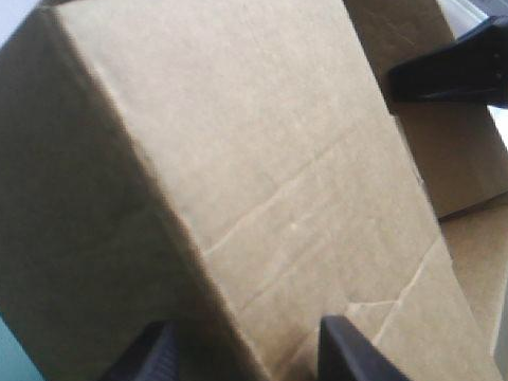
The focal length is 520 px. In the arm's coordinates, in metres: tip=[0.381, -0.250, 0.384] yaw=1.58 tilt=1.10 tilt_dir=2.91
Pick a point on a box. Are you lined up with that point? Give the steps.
Box: pixel (188, 157)
Spot straight below the gripper: (249, 355)
Offset right in the image ≈ -0.025 m
Offset up in the image ≈ 0.032 m
Image right, in the arm's axes = (cos(yaw), sin(yaw)) = (cos(1.58), sin(1.58)) = (-0.009, 1.000)
Image up, in the arm's axes = (-sin(yaw), cos(yaw)) = (-1.000, -0.009)
Move = offset right × image right + offset up × image up = -0.025 × (-0.009, 1.000) + 0.032 × (-1.000, -0.009) = (-0.032, -0.025) m
Target = tip + move = (0.381, -0.250) + (-0.032, -0.025) = (0.349, -0.275) m
Distance to move = √((-0.032)² + (-0.025)²) = 0.041 m
Lined up (within 0.02 m)? 0.041 ≥ 0.02, so no
